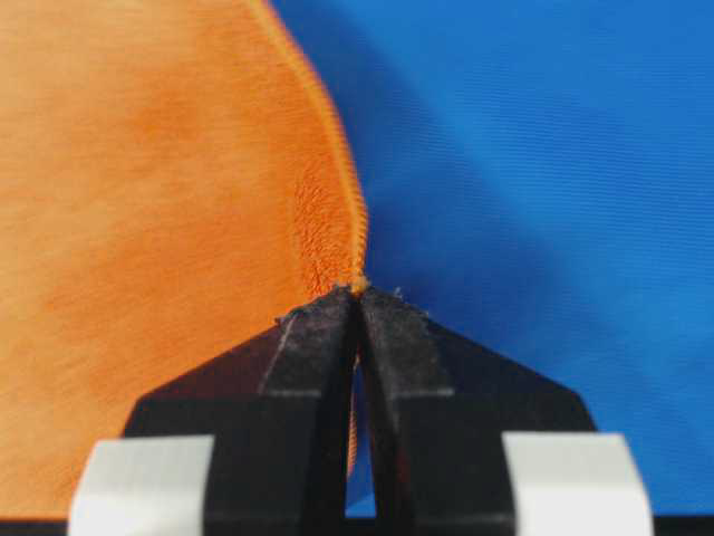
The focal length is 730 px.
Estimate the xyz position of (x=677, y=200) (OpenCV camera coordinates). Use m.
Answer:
(0.100, -0.024, 0.222)

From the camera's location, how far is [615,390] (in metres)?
0.212

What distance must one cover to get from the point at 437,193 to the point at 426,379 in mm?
149

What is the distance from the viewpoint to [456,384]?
0.302ft

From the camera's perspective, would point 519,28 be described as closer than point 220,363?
No

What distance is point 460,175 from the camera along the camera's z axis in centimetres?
23.8

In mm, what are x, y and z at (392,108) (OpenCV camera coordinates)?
(13, -58, 247)

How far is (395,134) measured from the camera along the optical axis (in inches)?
9.63

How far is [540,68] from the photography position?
0.242m

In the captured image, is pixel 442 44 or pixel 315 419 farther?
pixel 442 44

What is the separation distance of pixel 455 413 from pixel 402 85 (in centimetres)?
18.5

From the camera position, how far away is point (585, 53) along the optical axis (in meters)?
0.240

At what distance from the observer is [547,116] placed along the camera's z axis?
0.778 feet

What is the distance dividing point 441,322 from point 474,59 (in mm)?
92

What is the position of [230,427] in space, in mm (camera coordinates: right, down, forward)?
(-14, 16, 80)

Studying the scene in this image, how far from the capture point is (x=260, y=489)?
7.7 centimetres

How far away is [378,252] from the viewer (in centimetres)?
23.2

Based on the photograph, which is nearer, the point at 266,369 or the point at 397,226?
the point at 266,369

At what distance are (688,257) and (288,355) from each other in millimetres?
158

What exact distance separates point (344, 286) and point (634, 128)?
0.128 metres

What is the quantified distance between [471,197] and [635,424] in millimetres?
85
